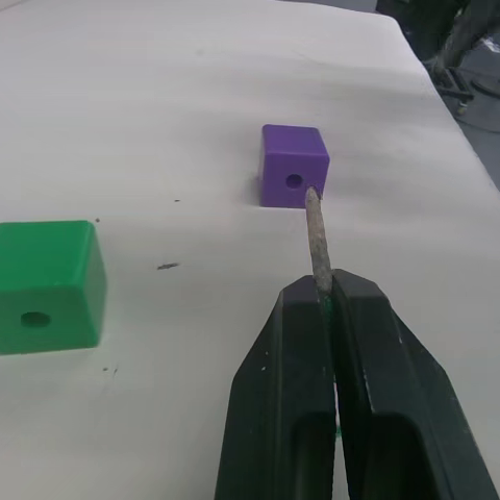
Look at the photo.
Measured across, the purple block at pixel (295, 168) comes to 3cm.
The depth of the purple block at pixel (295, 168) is 18cm.
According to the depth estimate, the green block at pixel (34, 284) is 11cm from the camera.
